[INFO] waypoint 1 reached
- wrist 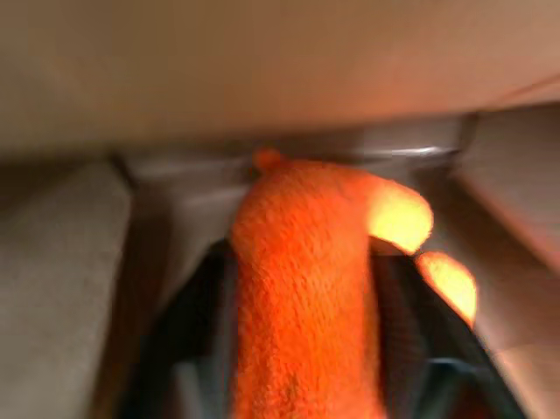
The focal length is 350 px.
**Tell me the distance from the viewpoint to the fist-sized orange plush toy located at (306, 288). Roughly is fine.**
8 centimeters

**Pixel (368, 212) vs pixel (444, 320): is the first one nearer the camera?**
No

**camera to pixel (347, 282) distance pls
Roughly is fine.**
8 centimeters

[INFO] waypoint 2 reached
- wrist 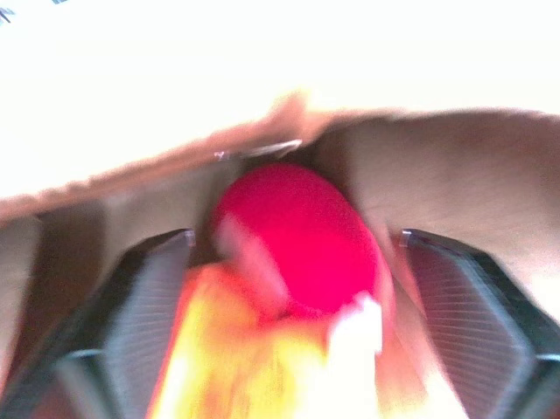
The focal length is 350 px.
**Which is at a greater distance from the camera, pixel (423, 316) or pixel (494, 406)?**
Pixel (423, 316)

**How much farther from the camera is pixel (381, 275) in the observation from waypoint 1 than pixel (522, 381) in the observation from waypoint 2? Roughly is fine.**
2 centimeters

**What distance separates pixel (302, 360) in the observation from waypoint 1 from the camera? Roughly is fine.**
7 centimeters

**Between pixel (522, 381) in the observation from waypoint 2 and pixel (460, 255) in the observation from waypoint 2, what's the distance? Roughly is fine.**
3 centimeters

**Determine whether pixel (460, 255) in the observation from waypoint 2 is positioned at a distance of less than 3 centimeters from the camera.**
No

